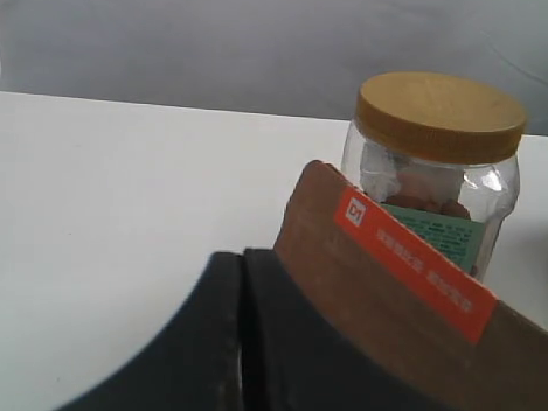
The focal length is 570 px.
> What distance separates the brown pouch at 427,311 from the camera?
24.9 cm.
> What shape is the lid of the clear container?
The lid is round, like a short, flat disc.
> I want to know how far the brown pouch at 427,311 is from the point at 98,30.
66.7 cm.
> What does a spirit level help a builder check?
It helps check whether a surface is perfectly horizontal or vertical.
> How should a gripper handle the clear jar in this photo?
Hold it gently but firmly around its sides and keep it upright so the contents don't spill.
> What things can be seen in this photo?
There is a clear jar with a tan lid, a brown item with a red-orange strip, a white surface, and dark gripper fingers.
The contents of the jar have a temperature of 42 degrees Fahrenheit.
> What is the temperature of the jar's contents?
42 degrees Fahrenheit
